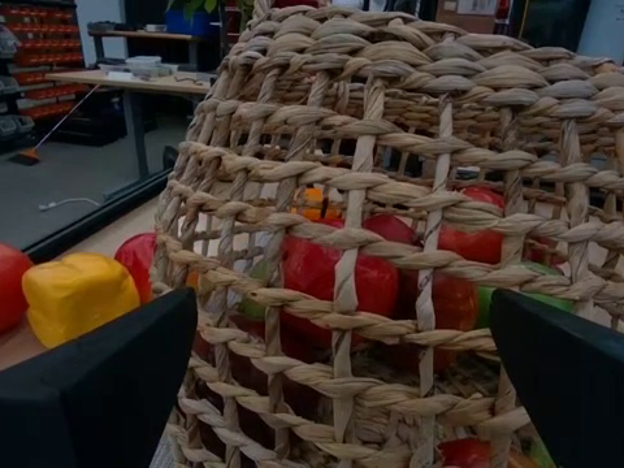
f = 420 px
nearer to lens (the surface at (33, 130) / the surface at (562, 336)): The surface at (562, 336).
depth at the surface at (105, 78): 260cm.
which nearer the surface at (503, 342) or the surface at (389, 55): The surface at (503, 342).
the surface at (263, 167) depth value: 15cm.
depth of the surface at (268, 117): 17cm.
